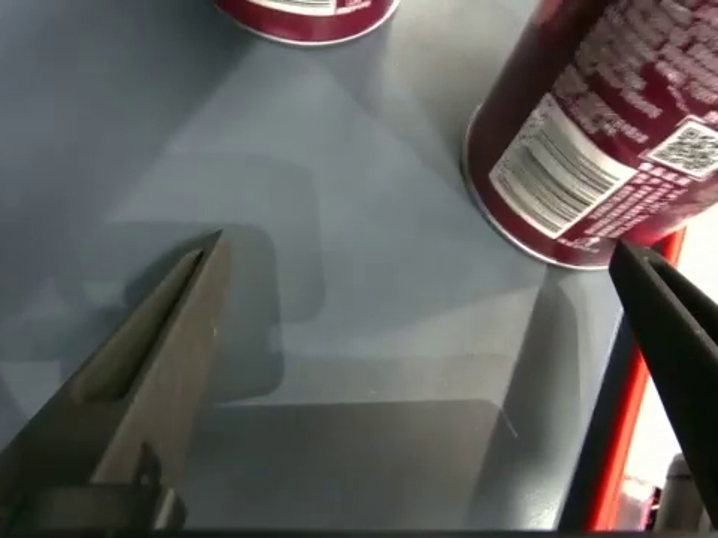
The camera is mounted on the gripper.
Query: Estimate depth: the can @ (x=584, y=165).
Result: 10.4 cm
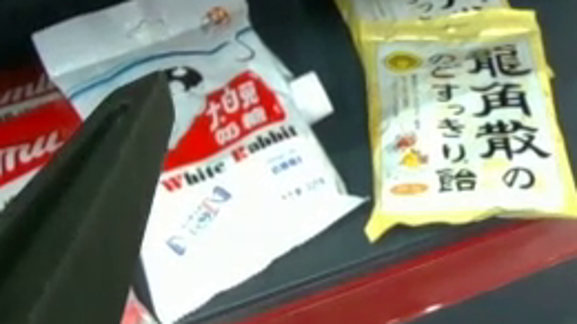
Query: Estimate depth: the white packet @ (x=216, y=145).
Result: 45.8 cm
